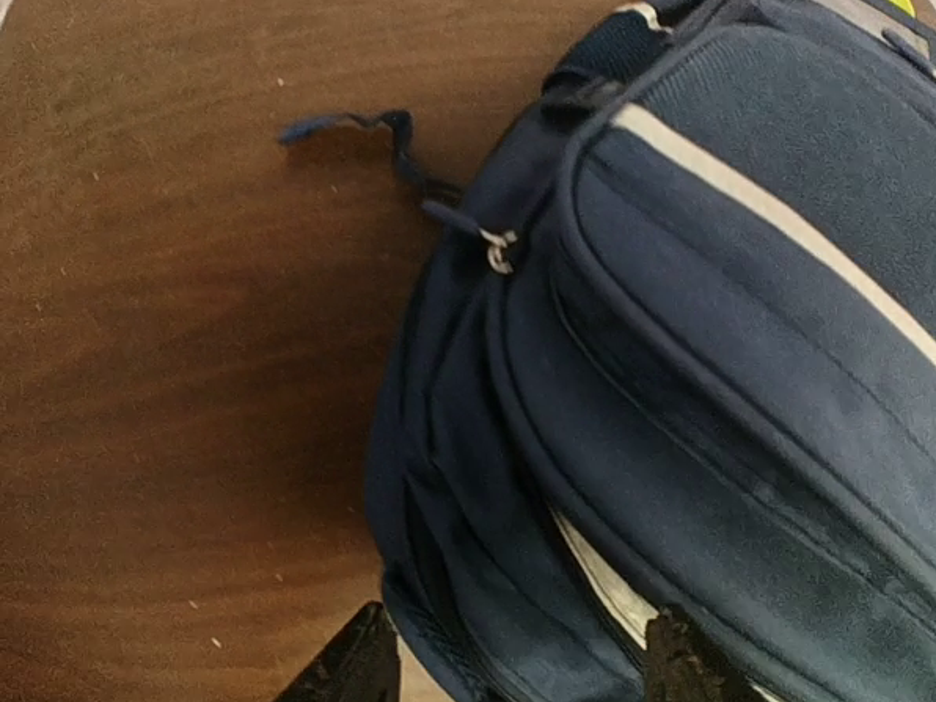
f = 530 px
Q: Can you confirm the bag seen at <754, 358> lies to the right of the end effector? Answer yes or no.
A: Yes.
Q: camera to the bag seen at <754, 358> distance pls
In centimetres, please.
A: The bag seen at <754, 358> sits about 10.1 centimeters away.
Q: Tell me whether the bag seen at <754, 358> is above or below the gripper axis in the wrist view, and how far. In centimetres, please.
A: The bag seen at <754, 358> is 4.5 centimeters up.
